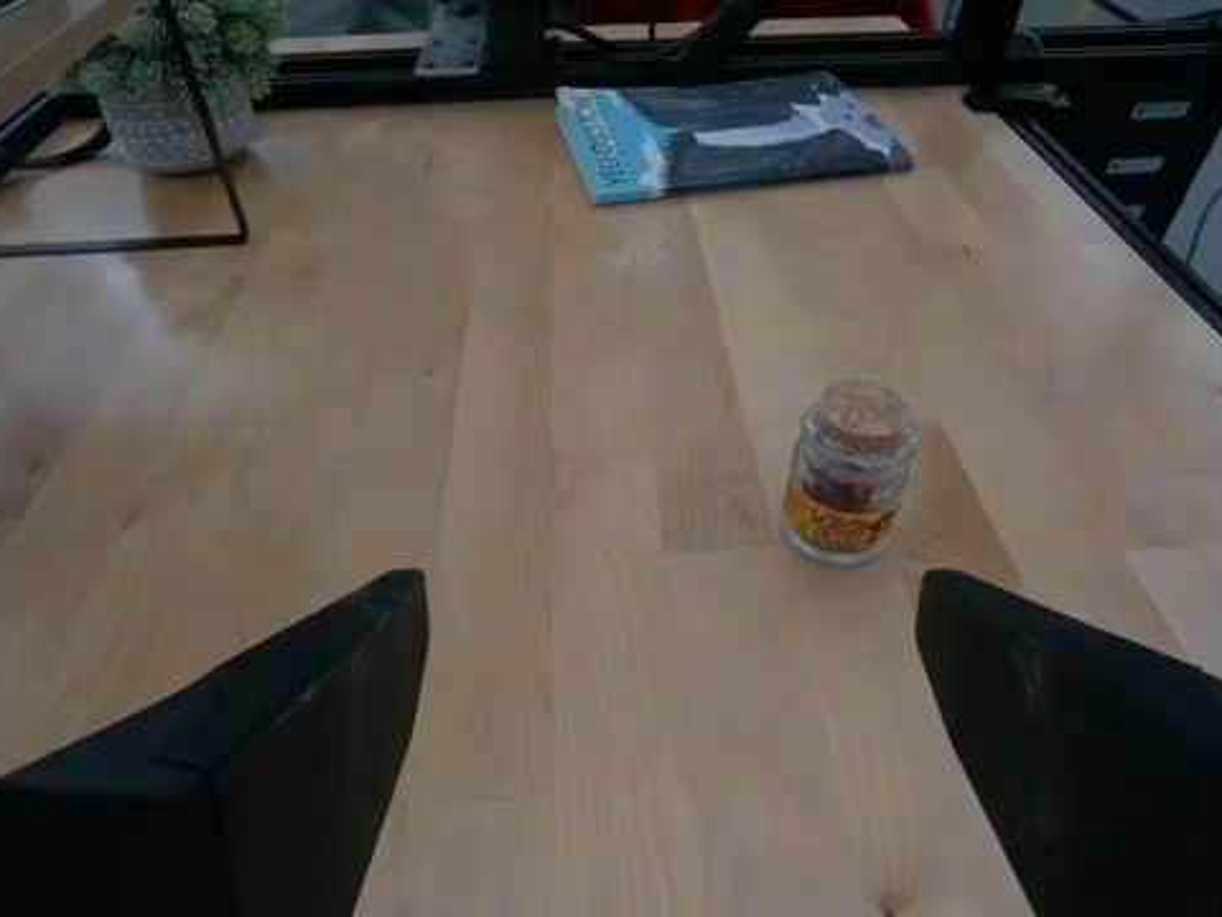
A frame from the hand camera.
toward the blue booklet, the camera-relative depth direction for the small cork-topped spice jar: farther
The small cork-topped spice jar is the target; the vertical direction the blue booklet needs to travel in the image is down.
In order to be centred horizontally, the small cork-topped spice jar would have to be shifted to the left.
